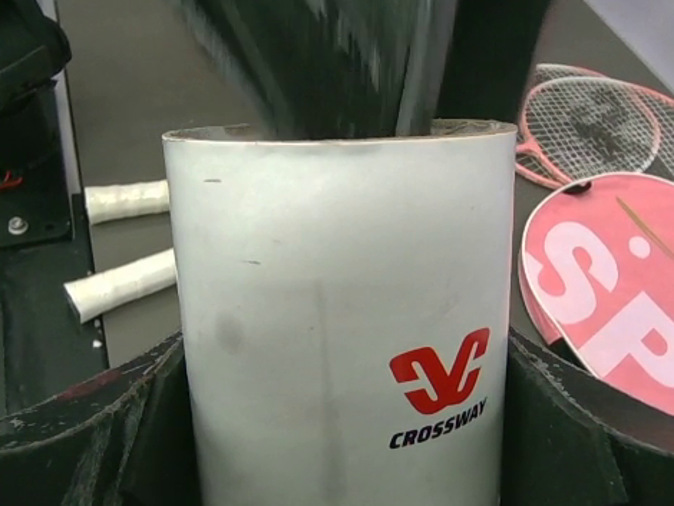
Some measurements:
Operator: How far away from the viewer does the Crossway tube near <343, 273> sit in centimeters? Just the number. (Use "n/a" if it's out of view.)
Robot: 7.8
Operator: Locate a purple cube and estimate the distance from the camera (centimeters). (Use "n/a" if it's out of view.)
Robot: n/a
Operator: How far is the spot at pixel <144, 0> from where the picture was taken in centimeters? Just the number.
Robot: 65.1
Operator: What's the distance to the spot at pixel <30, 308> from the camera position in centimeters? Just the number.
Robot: 41.2
